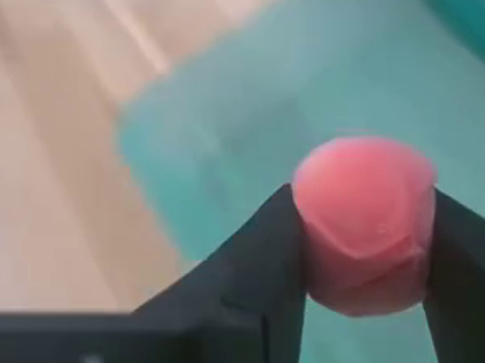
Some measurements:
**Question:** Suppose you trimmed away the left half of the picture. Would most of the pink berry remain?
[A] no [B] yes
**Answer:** [B] yes

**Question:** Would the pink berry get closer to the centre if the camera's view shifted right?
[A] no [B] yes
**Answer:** [B] yes

